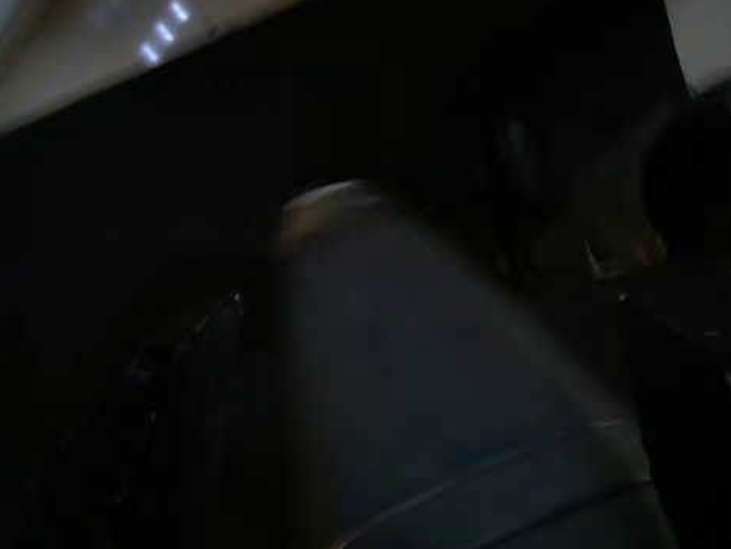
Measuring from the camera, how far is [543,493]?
0.332ft

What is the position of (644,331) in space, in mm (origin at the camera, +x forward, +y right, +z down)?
(99, 44, 9)

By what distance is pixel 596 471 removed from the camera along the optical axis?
10.1cm

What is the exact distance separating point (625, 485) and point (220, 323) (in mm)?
69

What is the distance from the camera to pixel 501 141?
604mm

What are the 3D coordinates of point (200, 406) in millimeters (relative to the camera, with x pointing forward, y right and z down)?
(93, -24, 19)

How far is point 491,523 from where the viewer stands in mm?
99

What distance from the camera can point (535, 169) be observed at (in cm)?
61.2

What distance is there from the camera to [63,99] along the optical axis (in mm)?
557

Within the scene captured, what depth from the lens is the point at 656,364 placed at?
0.312 ft

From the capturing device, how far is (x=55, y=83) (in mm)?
553

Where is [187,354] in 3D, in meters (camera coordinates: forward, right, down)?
(0.089, -0.024, 0.011)

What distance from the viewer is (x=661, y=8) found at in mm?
609
